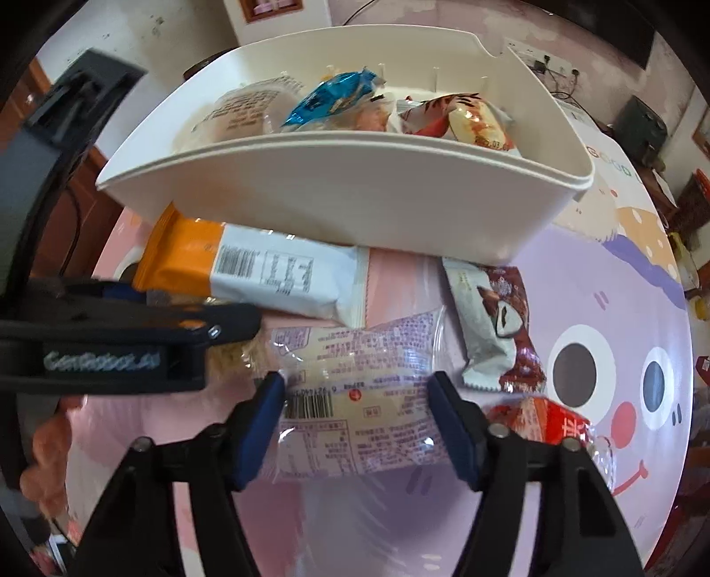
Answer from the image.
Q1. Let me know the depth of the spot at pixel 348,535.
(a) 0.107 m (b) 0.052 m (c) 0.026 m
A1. (a) 0.107 m

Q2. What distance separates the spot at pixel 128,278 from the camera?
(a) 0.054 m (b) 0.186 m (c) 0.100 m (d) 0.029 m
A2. (b) 0.186 m

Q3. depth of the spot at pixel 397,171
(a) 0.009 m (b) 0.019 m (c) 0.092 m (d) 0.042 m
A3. (c) 0.092 m

